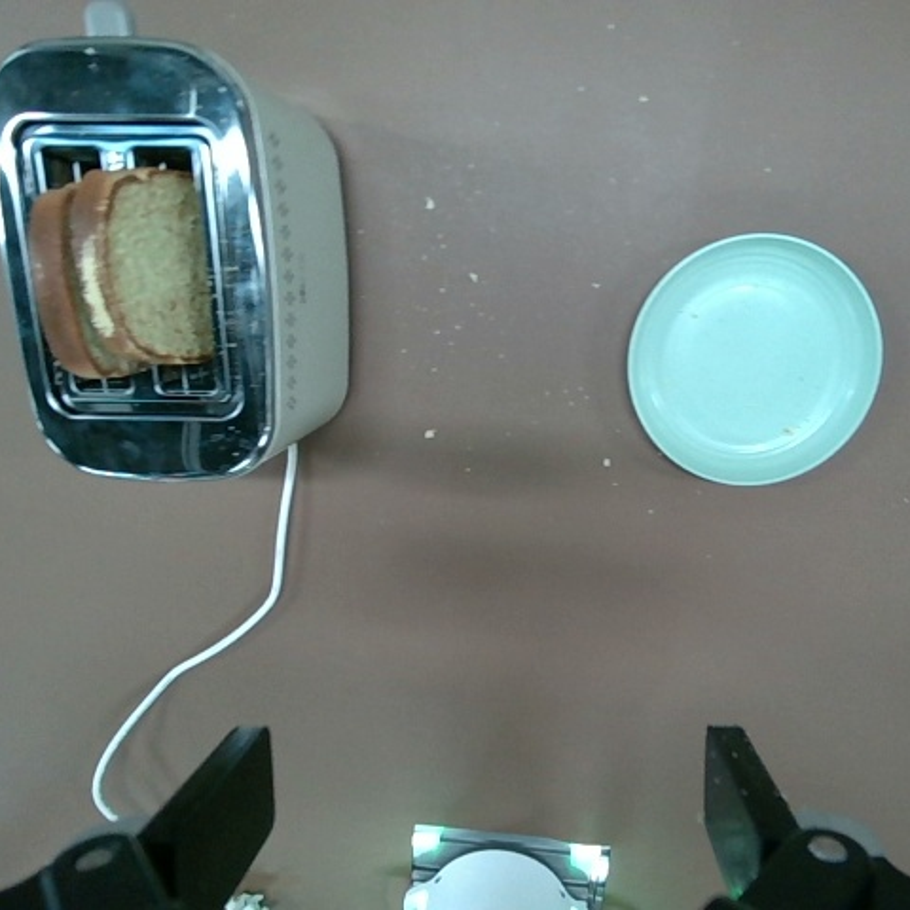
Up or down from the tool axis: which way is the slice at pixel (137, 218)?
up
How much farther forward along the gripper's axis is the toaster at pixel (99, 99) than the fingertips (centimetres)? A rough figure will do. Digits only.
25
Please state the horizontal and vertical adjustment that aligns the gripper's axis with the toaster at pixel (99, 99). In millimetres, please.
left: 226, up: 237
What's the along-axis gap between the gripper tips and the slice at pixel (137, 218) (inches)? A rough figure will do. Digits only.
9
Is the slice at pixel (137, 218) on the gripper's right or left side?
left
